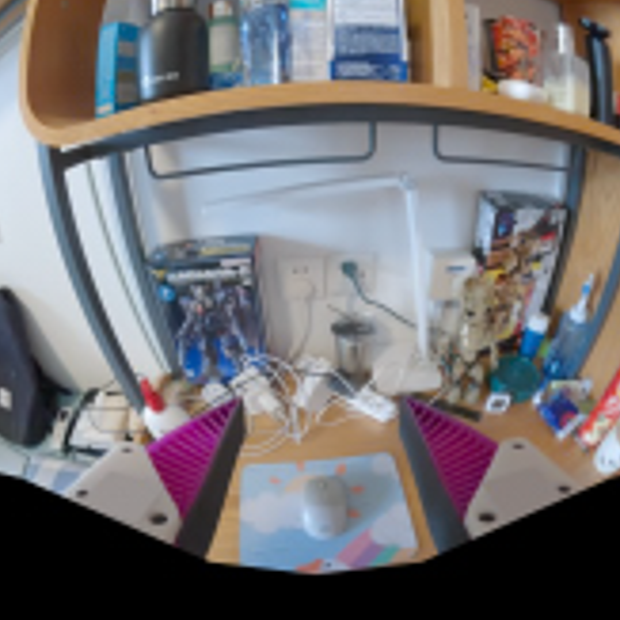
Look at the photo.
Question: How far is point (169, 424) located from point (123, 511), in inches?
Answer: 17.5 in

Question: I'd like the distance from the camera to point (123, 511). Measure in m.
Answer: 0.065 m

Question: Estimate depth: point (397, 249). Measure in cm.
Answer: 60.5 cm

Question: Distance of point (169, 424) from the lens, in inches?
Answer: 18.1 in

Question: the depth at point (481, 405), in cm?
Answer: 58.5 cm

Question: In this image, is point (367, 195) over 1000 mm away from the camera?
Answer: no

